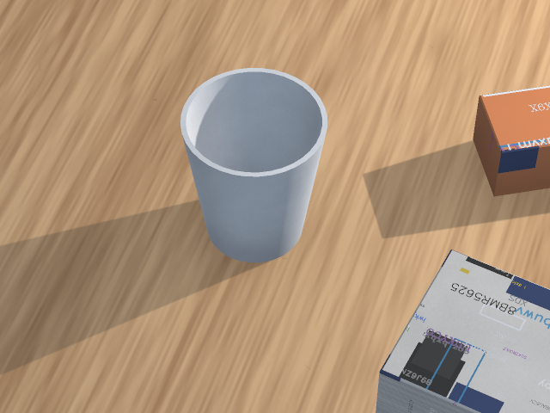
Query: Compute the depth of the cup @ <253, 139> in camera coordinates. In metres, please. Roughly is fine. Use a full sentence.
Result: Relative to the camera, the cup @ <253, 139> sits at a depth of 0.96 meters.
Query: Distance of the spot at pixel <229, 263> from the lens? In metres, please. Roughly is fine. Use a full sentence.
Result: From the lens, the spot at pixel <229, 263> is about 0.95 meters away.
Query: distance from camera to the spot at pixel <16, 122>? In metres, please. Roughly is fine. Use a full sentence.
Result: The camera sees the spot at pixel <16, 122> at a depth of 1.02 meters.
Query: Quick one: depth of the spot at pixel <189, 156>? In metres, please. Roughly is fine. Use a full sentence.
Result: The distance from the camera to the spot at pixel <189, 156> is 0.90 meters.
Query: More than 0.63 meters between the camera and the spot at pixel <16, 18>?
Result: Yes.
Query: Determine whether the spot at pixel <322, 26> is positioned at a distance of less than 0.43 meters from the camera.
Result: No.
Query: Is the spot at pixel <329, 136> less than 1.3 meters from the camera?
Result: Yes.
